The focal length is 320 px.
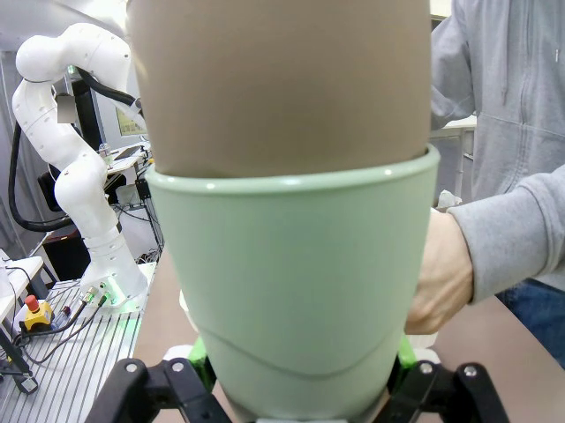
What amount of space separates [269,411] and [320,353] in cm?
3.2

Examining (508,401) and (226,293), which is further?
(508,401)

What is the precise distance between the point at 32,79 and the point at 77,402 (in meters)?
0.697

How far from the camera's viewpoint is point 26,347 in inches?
24.91

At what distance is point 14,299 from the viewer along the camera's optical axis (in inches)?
26.84

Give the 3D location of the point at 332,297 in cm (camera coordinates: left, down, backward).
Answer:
(-1.0, 1.6, -6.3)

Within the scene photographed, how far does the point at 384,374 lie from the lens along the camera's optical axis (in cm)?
8.8

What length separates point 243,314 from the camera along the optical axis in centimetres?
6.7

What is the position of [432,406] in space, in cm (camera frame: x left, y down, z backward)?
(-4.8, 6.0, -8.2)

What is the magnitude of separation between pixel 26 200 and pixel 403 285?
4.332m

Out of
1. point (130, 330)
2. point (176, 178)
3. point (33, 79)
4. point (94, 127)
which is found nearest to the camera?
point (176, 178)

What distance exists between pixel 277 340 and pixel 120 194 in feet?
8.915

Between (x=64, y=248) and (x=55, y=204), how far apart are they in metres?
0.851

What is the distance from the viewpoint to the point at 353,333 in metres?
0.070

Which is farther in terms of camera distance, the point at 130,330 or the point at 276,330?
the point at 130,330

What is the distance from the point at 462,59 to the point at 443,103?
0.307 ft

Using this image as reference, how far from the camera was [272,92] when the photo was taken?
50mm

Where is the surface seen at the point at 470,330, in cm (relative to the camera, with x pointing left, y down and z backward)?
(-28.1, 16.3, -40.0)

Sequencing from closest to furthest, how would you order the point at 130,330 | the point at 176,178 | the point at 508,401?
the point at 176,178, the point at 508,401, the point at 130,330

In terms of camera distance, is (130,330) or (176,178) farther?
(130,330)

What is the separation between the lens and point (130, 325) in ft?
2.339

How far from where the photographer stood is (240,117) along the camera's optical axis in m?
0.052

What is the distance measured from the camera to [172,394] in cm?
8.2
